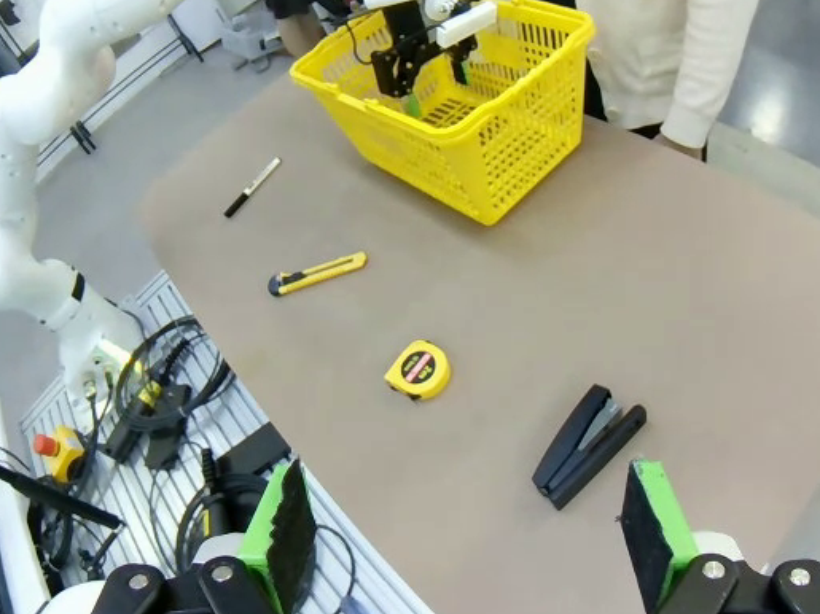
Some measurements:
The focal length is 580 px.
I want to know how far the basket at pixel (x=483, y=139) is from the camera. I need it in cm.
58.7 cm
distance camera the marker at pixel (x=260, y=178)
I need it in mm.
928 mm
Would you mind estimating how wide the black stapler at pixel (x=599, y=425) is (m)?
0.051 m
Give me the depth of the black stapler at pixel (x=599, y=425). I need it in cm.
51.4 cm
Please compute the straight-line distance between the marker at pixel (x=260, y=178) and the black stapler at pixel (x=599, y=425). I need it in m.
0.700 m
